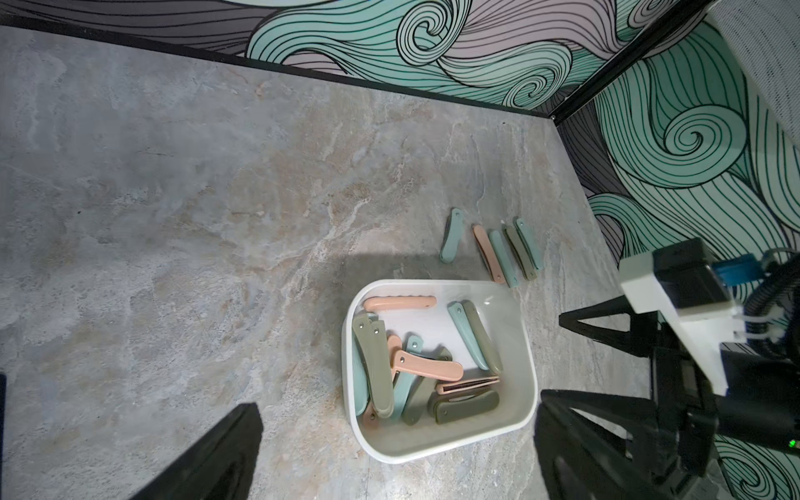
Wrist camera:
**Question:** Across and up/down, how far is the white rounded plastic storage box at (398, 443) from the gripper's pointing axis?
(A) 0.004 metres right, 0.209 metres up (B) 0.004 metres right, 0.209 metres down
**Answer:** (B) 0.004 metres right, 0.209 metres down

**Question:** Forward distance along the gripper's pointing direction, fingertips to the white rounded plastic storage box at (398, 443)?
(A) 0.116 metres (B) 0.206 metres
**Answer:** (A) 0.116 metres

